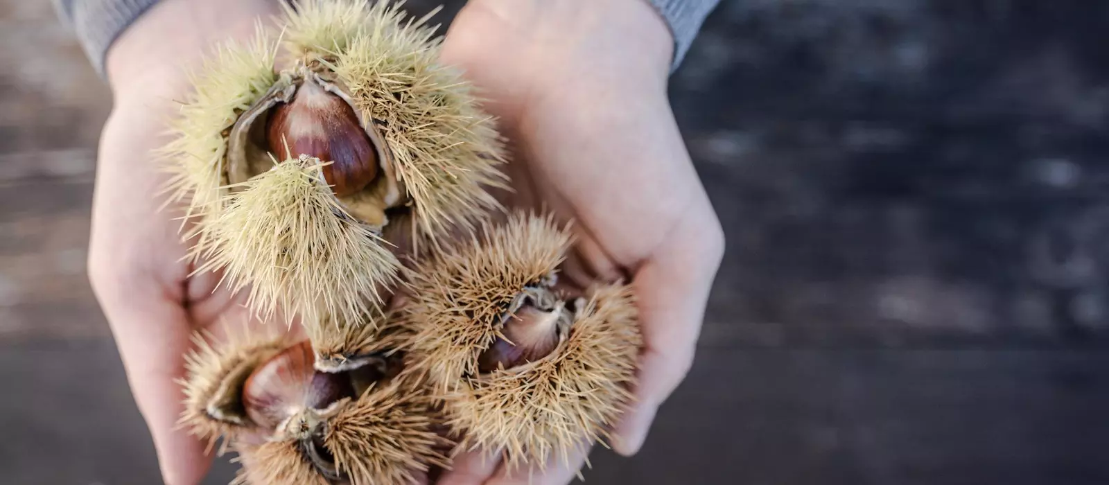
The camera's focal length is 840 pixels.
**In this picture, how far from the camera is the tan spiny husk at (534, 388) (mm)? Leave out the unit.**
207

**Report the depth value at the brown chestnut nut at (324, 136). Measure in mm. Leave out the unit.**
196

**nearer the camera? point (1028, 395) or point (465, 348)**
point (465, 348)

**Depth to point (75, 291), please. Measure in mm. Leave out the unit.**
309

**Find the depth of point (648, 0). Measure in mm. Leave out the unit.**
259

**The brown chestnut nut at (324, 136) to the tan spiny husk at (534, 388), how far (mm)? Leave out the unit.**
79

**Judging from the image, how far is point (465, 348) from point (75, 291) (mm)? Leave out the unit.**
185

